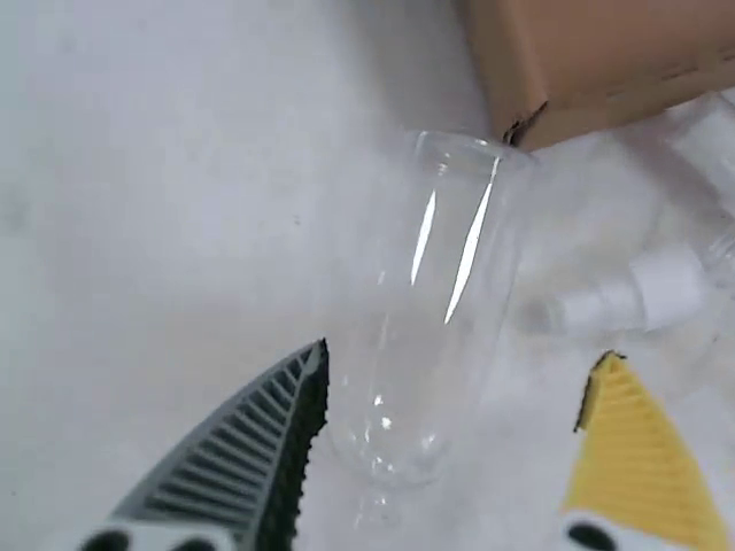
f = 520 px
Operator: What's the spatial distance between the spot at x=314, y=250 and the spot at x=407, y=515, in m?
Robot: 0.098 m
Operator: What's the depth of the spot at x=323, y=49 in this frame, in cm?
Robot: 20.8 cm
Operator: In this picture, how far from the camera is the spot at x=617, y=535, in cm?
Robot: 7.4 cm
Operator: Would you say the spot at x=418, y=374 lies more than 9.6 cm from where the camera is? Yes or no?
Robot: yes
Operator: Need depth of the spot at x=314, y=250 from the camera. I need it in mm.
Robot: 196 mm
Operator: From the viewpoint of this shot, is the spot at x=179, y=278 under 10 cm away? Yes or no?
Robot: no
